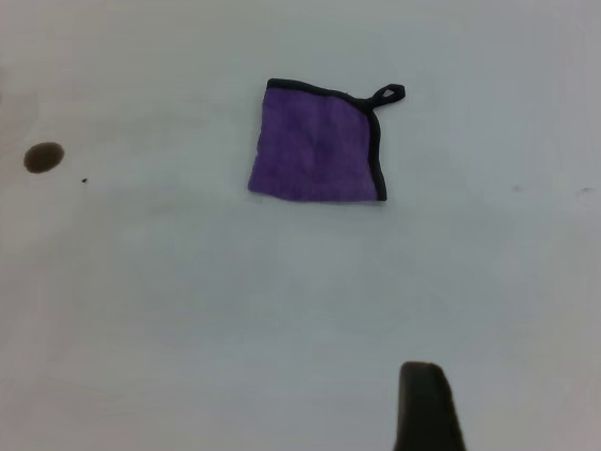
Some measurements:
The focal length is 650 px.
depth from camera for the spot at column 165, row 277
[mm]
510 millimeters
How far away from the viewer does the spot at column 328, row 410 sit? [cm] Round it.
46 centimeters
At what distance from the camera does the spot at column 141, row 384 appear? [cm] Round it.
47 centimeters
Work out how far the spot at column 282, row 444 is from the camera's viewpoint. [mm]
448 millimeters
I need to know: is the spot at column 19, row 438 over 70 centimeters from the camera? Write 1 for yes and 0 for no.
0
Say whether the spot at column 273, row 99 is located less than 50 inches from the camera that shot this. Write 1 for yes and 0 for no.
1
